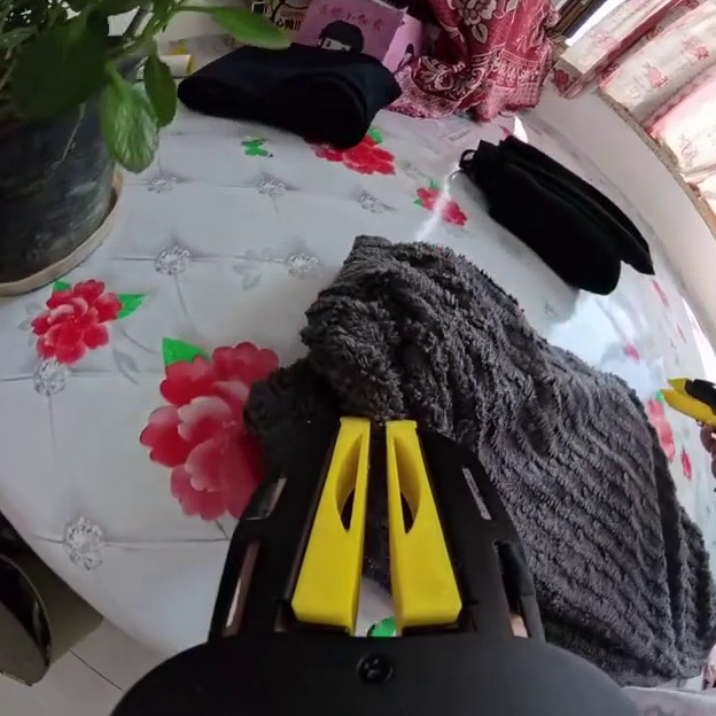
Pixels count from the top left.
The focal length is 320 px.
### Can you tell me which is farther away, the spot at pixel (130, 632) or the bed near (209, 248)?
The bed near (209, 248)

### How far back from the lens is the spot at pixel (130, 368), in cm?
19.7 centimetres

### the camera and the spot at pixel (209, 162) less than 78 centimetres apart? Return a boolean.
True

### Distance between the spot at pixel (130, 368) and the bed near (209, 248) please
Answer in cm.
12.5 centimetres

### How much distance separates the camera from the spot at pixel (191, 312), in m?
0.234 metres

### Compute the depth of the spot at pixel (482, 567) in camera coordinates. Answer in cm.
6.0 centimetres

